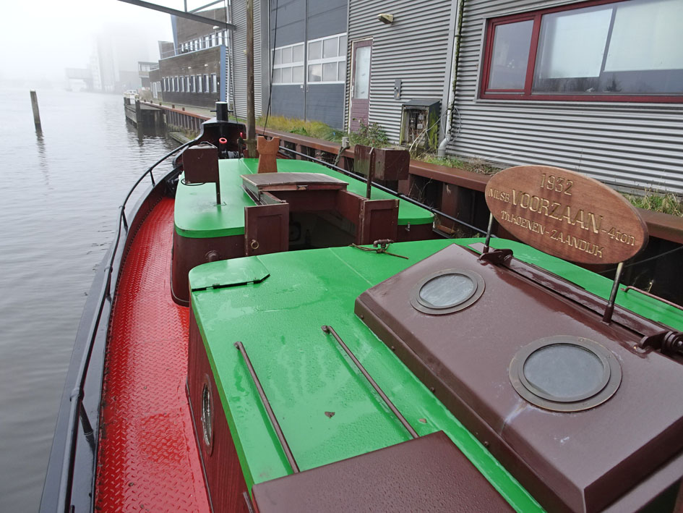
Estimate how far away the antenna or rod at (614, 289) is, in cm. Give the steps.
Edge pixels: (621, 262), (606, 322)
Actual span ≈ 19.2 cm
Span in the image = √((621 − 606)² + (322 − 262)²) = 62 px
Focal length ≈ 470 px
Depth = focal length × actual span / span in the image = 470 × 19.2 / 62 = 145.5 cm
